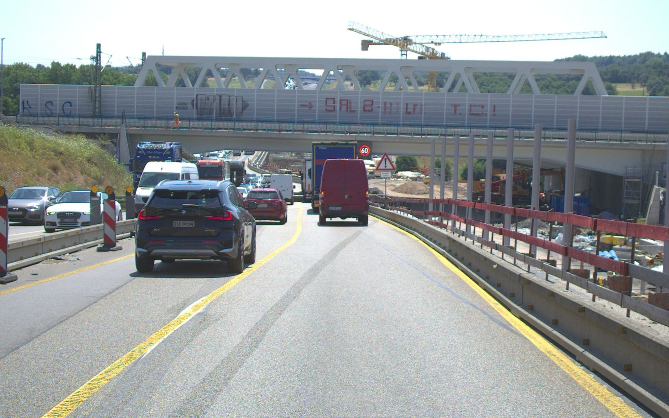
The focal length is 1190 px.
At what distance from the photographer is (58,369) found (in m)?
9.67

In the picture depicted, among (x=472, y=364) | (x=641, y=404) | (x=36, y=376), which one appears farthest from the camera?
(x=472, y=364)

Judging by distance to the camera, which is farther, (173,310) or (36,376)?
(173,310)

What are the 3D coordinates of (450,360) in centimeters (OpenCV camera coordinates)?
(104, 137, 1056)

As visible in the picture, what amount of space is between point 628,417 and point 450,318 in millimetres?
5993

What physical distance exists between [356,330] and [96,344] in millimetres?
2783

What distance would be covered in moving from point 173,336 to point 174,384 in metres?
2.78

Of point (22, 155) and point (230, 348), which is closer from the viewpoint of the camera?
point (230, 348)

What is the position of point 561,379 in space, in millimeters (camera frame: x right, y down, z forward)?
(1854, 1403, 9645)

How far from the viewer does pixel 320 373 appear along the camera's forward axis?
972 cm

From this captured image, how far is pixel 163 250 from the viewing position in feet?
63.2

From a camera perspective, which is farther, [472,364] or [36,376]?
[472,364]

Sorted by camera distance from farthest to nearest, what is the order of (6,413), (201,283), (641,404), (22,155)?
1. (22,155)
2. (201,283)
3. (641,404)
4. (6,413)

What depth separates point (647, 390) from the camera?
27.4 ft

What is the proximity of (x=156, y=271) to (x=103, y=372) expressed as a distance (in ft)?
36.0

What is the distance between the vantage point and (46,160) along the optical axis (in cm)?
7892

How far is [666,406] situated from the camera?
7.78 m

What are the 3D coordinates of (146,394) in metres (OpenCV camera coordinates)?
(-1.34, 1.36, 8.60)

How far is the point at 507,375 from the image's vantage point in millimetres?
9791

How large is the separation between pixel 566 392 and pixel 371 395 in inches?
57.9

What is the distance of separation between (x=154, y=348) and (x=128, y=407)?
113 inches

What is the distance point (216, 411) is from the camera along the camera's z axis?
26.5ft

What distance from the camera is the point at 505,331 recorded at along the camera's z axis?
12693mm
